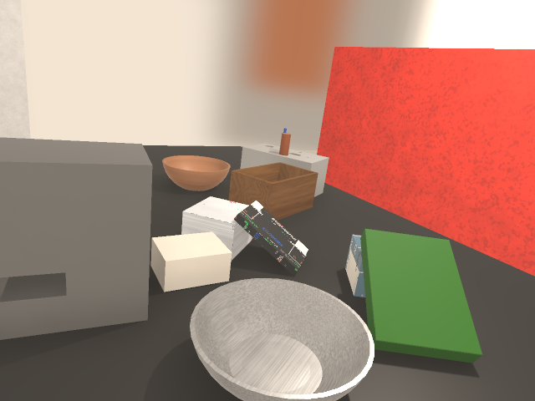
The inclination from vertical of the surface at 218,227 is 0 degrees.
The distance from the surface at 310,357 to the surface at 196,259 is 0.140 metres.
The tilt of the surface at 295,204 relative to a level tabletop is 90 degrees.
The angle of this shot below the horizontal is 18 degrees.
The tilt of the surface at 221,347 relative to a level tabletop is 38 degrees.
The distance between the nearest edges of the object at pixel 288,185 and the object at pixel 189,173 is 0.052 metres.
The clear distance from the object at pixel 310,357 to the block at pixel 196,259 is 0.060 metres.
